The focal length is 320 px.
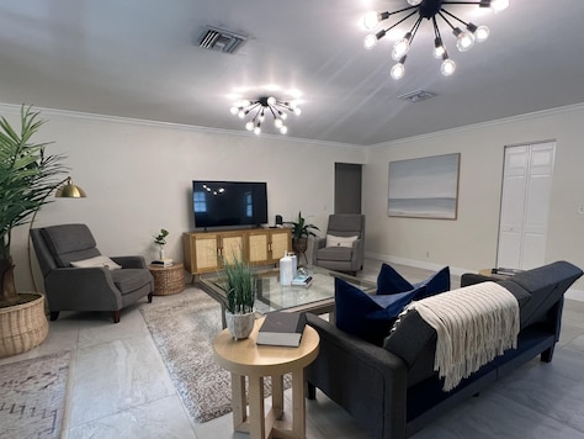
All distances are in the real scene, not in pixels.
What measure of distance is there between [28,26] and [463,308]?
9.86 ft

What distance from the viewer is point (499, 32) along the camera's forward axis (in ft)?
7.24

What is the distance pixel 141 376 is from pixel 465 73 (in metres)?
3.61

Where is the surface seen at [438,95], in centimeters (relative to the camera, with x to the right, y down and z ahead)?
(158, -131, 353)

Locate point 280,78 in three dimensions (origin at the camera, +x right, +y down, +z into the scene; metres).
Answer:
(-0.10, -1.26, 3.01)

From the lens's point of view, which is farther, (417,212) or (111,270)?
(417,212)

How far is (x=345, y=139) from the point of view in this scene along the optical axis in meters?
6.00

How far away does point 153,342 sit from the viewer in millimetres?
2768

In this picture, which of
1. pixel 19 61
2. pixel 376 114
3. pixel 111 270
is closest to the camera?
pixel 19 61

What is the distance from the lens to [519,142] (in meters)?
4.34

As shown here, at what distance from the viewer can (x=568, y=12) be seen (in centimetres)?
197

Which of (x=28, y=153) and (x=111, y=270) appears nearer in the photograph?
(x=28, y=153)

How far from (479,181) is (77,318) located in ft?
18.1

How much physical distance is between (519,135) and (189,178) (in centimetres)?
465

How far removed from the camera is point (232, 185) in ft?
16.6

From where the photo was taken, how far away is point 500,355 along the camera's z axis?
1.80 m

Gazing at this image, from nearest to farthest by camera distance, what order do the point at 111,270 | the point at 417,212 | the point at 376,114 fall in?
the point at 111,270, the point at 376,114, the point at 417,212

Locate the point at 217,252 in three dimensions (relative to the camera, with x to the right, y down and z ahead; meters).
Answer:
(-1.09, 0.50, 4.69)

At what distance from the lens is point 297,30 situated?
7.13 feet

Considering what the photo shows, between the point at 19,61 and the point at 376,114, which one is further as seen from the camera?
the point at 376,114

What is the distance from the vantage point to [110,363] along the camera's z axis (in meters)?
2.42

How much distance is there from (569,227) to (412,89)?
2673 mm

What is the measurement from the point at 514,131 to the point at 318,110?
2714 millimetres
